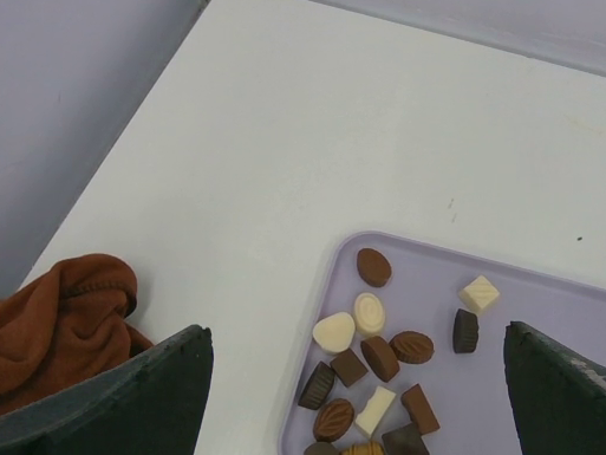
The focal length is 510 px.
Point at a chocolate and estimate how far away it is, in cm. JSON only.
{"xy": [375, 398], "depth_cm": 37.9}
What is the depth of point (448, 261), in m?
0.457
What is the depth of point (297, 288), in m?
0.433
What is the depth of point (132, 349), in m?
0.378
